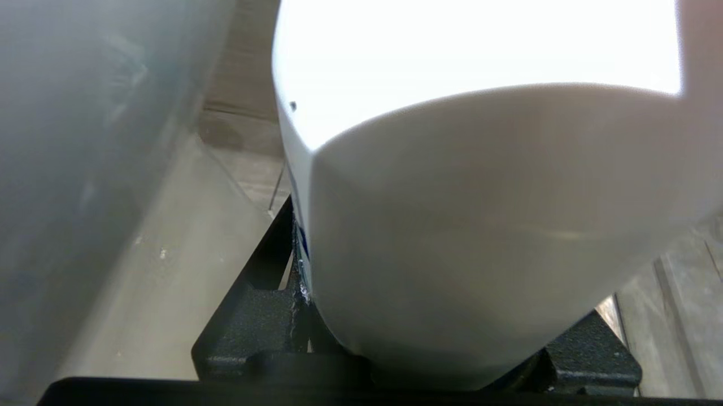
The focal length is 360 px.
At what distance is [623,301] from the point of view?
36.7 cm

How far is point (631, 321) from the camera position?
0.35 m

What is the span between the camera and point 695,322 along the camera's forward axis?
0.38 m

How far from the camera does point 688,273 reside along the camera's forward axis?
0.41 meters

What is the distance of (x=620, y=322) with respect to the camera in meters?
0.35
